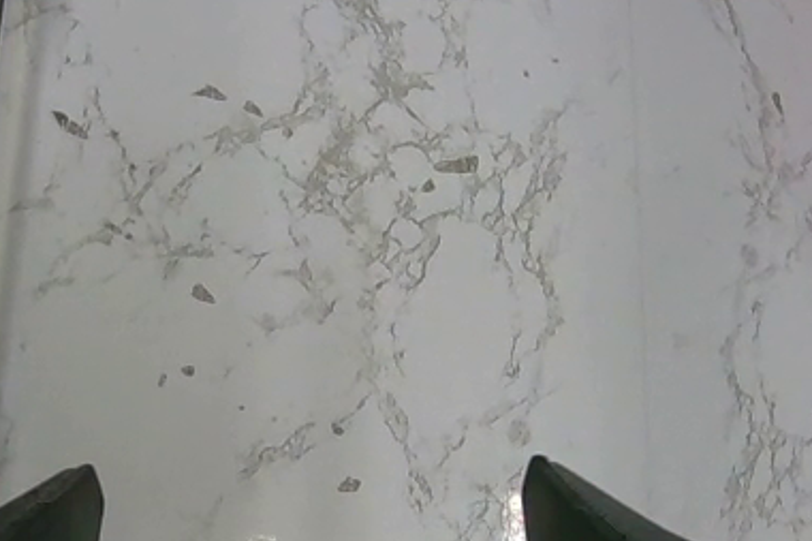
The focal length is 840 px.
> How far forward is the marble at (402, 180), measured from the fingertips along where the gripper points?
Roughly 24.8 centimetres.
> Side of the marble at (402, 180) with respect to the end effector: left or right?
Right, I think.
